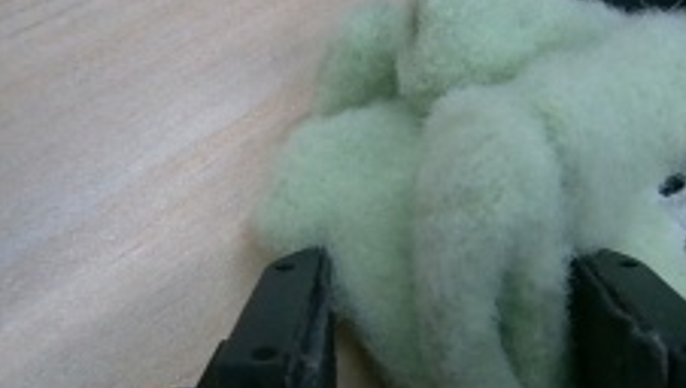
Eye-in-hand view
Query: ok so pixel [104, 107] and the toy near [517, 237], which one is further away from the camera in this shot
Result: pixel [104, 107]
Query: Seen from the camera, which is farther off, pixel [344, 204] or pixel [92, 46]?
Result: pixel [92, 46]
Query: What distance is pixel [377, 177] from the camera at? In metres, please.
Result: 0.096
